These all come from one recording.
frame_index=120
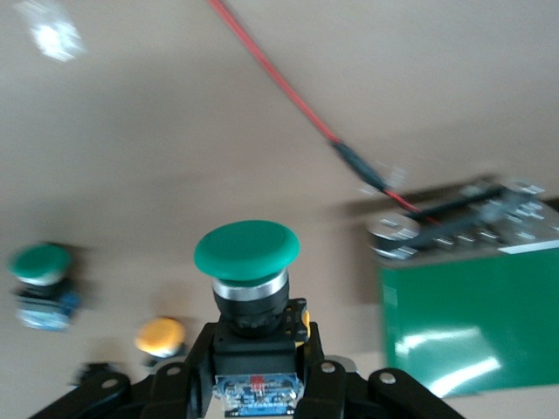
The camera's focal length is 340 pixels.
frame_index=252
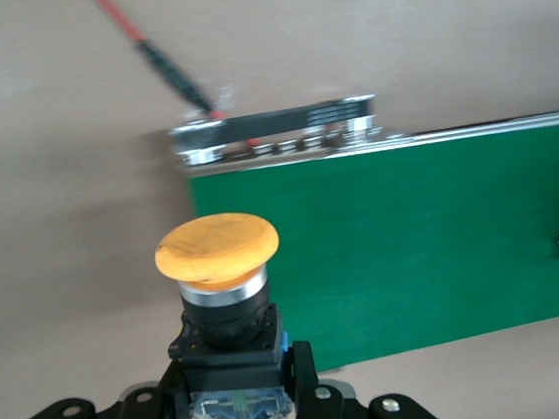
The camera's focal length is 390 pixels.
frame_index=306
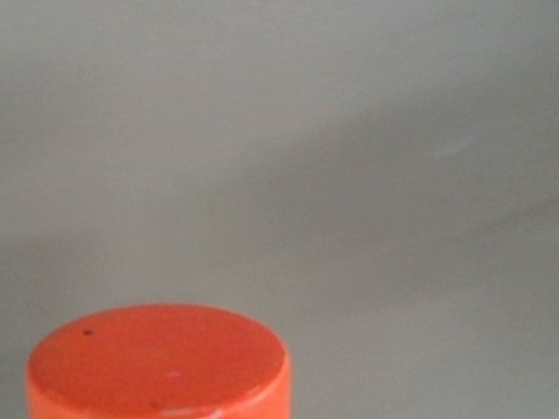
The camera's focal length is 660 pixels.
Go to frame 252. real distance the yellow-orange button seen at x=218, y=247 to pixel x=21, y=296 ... 0.241 m
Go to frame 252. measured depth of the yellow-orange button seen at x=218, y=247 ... 0.115 m
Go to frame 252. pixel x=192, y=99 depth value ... 0.254 m
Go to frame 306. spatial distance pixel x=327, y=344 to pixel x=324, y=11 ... 0.140 m
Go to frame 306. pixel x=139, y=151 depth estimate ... 0.243 m
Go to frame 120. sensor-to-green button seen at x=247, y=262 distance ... 0.116 m
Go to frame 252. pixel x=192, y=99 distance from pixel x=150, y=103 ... 0.027 m
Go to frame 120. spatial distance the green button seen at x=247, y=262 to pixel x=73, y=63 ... 0.208 m
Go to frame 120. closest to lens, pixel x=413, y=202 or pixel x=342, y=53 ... pixel x=342, y=53
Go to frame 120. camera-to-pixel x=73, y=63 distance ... 0.227 m
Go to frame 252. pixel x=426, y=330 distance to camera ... 0.268 m
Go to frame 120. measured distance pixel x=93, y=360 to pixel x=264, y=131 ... 0.322 m
